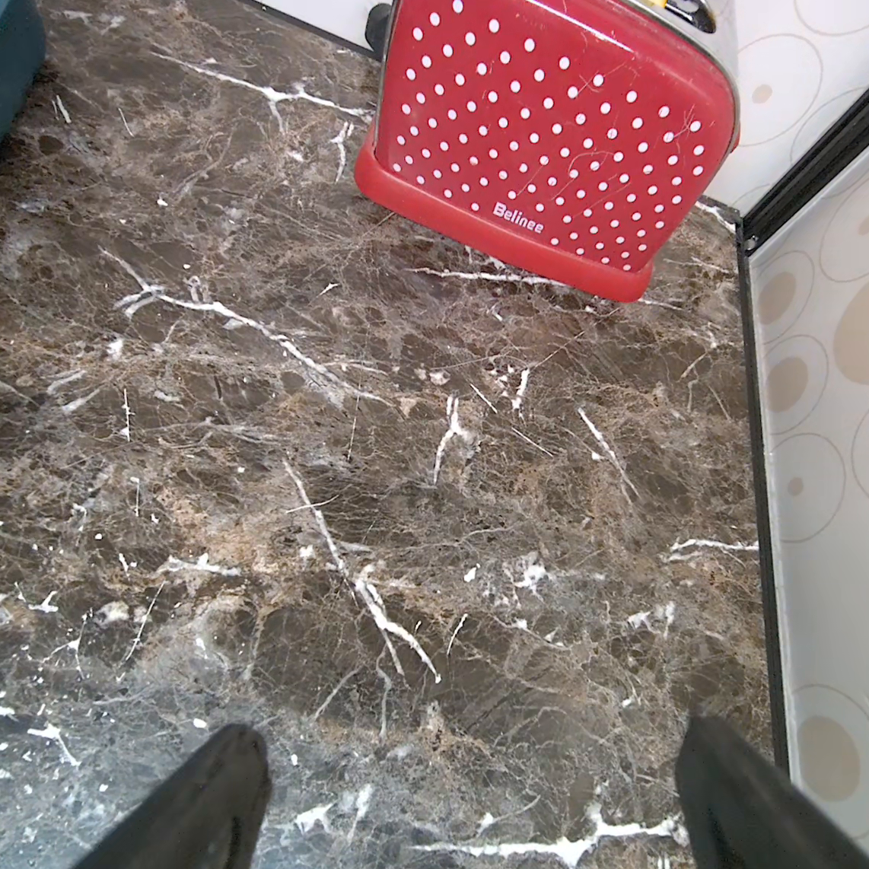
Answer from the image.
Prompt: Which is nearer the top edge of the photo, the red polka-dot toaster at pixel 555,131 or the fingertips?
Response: The red polka-dot toaster at pixel 555,131.

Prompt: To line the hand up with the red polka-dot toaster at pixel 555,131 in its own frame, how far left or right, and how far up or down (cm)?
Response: 5.3 centimetres right / 11.7 centimetres up.

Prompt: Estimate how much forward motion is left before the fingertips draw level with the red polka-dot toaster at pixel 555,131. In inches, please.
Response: 13.8 inches.

